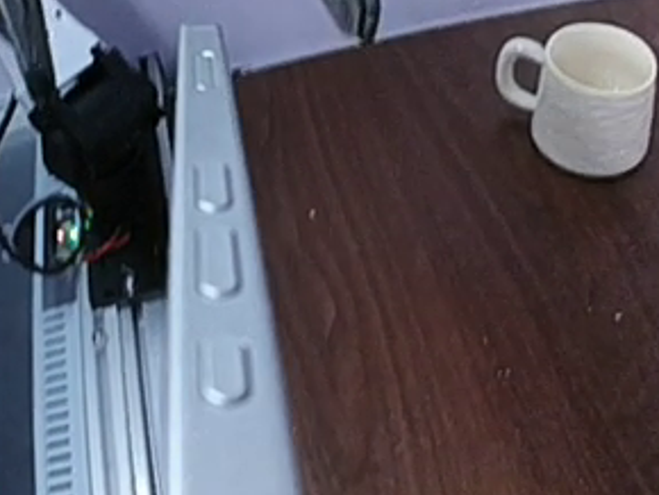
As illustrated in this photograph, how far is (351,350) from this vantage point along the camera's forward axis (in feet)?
1.718

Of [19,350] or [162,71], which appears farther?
[162,71]

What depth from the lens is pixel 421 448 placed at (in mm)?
472

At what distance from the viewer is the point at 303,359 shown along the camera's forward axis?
1.715 ft

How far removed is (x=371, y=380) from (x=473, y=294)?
0.100m

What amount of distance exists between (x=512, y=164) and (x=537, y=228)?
69mm

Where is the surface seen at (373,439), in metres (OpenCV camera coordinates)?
(0.029, 0.121, 0.479)

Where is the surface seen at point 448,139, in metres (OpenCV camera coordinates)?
(0.101, -0.091, 0.646)

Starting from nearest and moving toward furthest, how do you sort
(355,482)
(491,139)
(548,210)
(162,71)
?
1. (355,482)
2. (548,210)
3. (491,139)
4. (162,71)

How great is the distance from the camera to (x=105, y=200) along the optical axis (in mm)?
578

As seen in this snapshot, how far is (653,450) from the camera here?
1.484 feet

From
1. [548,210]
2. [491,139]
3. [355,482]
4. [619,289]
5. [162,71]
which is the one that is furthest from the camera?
[162,71]

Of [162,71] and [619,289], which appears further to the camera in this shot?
[162,71]

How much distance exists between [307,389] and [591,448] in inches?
7.51

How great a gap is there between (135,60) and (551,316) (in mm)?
471

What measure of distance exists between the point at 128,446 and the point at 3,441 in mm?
97

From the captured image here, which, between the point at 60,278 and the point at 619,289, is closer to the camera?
the point at 619,289

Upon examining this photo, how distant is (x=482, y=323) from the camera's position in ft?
1.727

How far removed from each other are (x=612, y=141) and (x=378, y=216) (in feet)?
0.636

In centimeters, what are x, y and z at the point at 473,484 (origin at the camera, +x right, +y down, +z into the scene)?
(9.1, 14.3, 45.3)

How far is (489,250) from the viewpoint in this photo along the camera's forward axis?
566mm

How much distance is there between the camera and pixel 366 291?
0.554 m

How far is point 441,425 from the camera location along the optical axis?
0.481 metres
